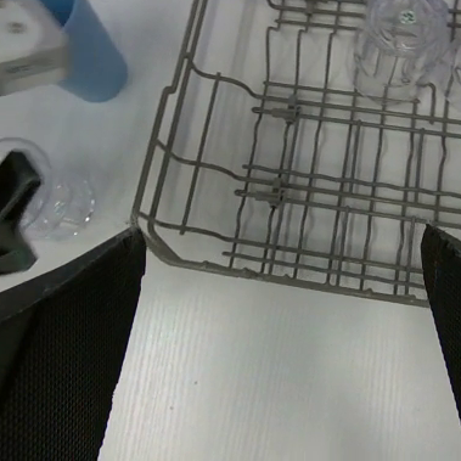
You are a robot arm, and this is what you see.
Scanning this image right to left, as in Arabic, would you reach the blue cup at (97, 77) before or after the centre?
After.
Suppose a hand presses on the camera-view right side of the blue cup and shoves it sideways; will the blue cup go away from the gripper or toward the gripper?
Away from the gripper.
